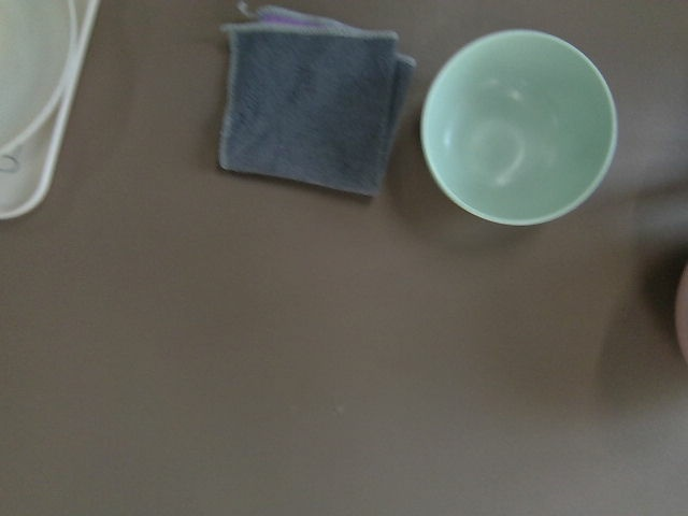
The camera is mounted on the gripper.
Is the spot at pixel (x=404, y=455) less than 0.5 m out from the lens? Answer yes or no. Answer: yes
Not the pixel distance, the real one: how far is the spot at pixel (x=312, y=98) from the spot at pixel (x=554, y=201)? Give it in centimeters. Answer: 19.9 cm
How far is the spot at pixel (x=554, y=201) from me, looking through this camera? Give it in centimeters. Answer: I'd estimate 37.5 cm.
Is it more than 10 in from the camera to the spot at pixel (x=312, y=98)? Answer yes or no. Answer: yes
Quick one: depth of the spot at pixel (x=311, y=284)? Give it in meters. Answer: 0.385 m or so.
